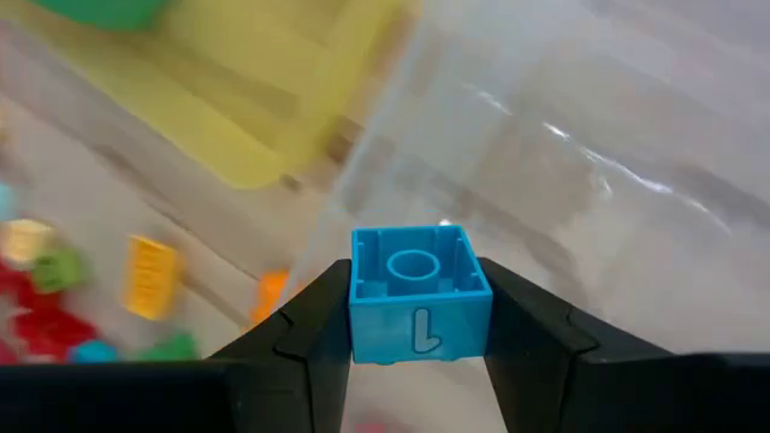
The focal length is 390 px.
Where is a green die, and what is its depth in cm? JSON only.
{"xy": [57, 271], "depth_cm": 33.6}
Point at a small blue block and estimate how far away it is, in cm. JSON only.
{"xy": [92, 353], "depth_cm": 34.3}
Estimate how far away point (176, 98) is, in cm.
30.0
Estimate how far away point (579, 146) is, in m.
0.226
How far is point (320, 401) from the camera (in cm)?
6.7
